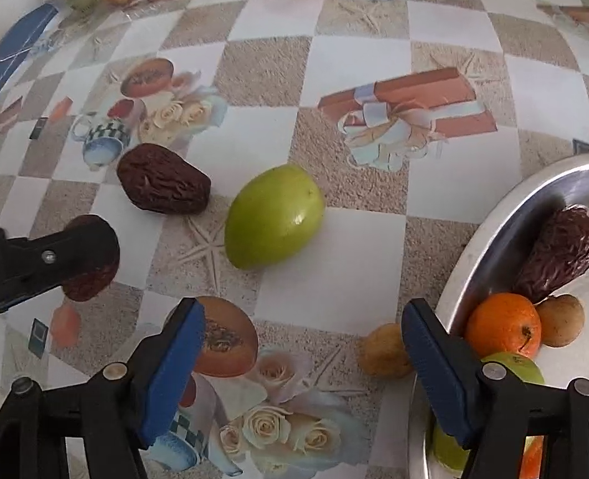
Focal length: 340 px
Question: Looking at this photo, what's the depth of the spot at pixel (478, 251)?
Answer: 11.8 centimetres

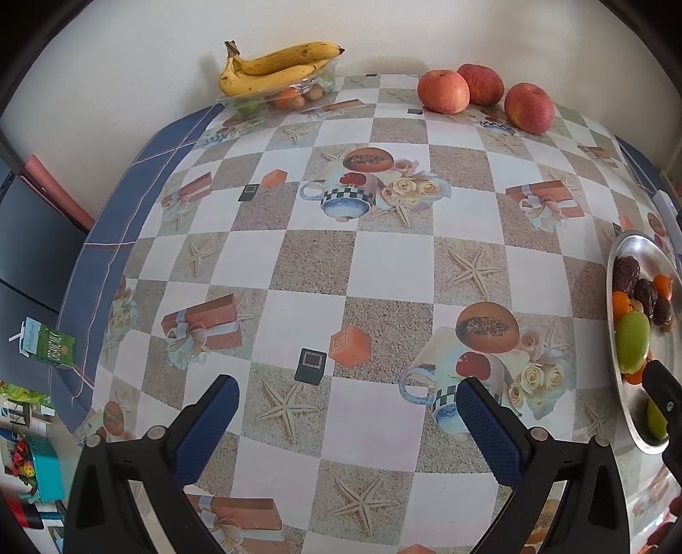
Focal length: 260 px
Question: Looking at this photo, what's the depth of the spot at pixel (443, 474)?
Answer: 13.9 centimetres

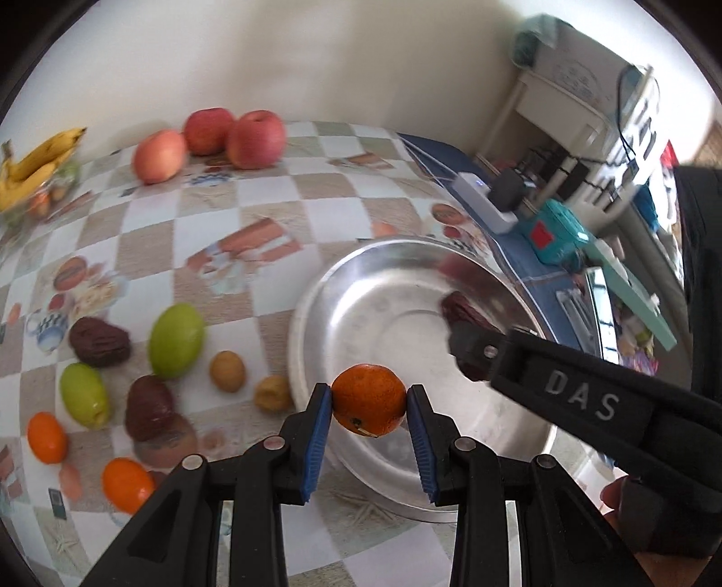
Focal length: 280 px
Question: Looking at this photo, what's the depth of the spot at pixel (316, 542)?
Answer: 12.8 centimetres

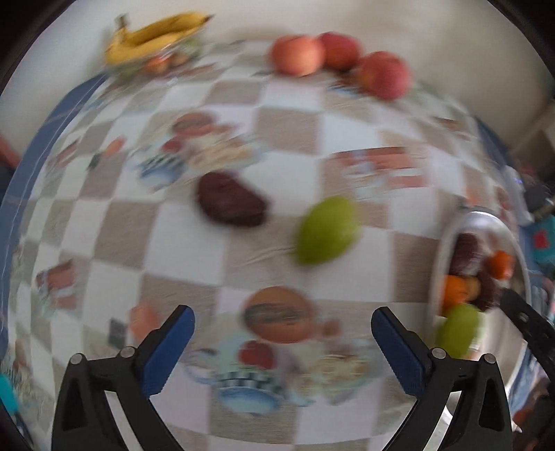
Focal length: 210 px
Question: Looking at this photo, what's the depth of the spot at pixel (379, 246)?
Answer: 16.0 centimetres

